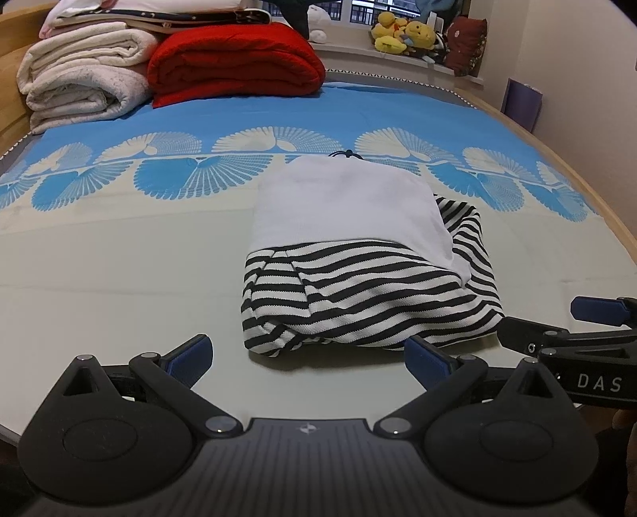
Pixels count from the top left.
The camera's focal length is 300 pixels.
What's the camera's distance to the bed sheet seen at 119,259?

33.5 cm

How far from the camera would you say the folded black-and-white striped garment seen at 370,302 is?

25.2 cm

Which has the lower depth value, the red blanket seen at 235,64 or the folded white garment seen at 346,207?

The folded white garment

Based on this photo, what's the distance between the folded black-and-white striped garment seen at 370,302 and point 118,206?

42.4 cm

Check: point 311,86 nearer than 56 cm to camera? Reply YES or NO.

NO

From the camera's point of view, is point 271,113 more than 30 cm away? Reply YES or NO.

YES

